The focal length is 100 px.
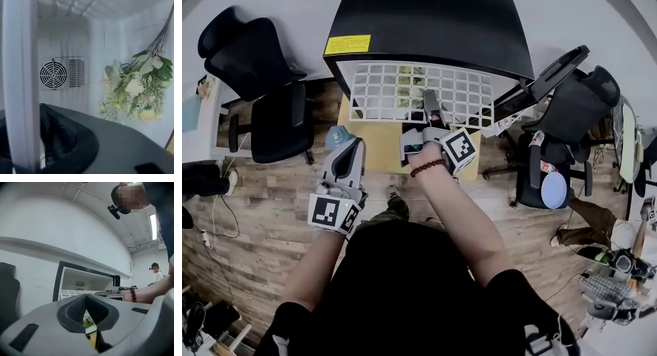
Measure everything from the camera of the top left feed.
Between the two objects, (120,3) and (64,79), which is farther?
(64,79)

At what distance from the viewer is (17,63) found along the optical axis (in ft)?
0.15

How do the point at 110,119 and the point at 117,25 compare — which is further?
the point at 117,25

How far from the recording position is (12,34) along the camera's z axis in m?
0.04

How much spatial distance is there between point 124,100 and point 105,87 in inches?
5.22

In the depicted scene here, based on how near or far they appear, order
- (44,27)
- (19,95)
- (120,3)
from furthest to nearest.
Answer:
(44,27), (120,3), (19,95)

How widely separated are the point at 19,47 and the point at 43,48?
0.855 ft

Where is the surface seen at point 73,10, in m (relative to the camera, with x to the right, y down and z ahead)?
(-0.019, -0.189, 0.219)

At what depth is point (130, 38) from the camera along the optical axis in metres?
0.35

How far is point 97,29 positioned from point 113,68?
0.16m

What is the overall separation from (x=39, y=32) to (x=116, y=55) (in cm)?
27.7

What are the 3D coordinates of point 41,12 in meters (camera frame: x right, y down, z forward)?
(-0.097, -0.182, 0.190)

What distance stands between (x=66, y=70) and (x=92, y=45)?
120mm

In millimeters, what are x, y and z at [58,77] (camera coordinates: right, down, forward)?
(-86, -27, 320)

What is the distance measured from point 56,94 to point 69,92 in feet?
0.14

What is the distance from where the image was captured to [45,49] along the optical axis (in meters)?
0.28

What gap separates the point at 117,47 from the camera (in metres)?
0.38

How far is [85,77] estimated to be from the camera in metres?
0.36

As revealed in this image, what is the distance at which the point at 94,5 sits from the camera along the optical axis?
208mm

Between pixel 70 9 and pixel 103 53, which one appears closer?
pixel 70 9

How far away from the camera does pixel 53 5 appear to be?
6.73 inches

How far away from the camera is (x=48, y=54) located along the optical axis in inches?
11.24

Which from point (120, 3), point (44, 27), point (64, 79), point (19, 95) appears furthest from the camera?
point (64, 79)
